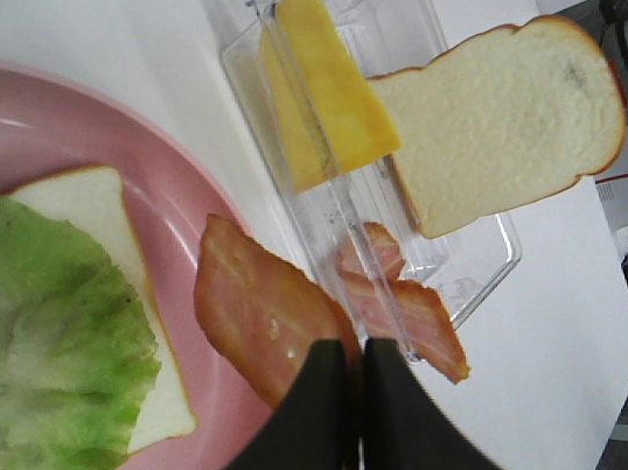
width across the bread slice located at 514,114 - 12.7 cm.
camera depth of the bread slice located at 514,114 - 32.4 cm.
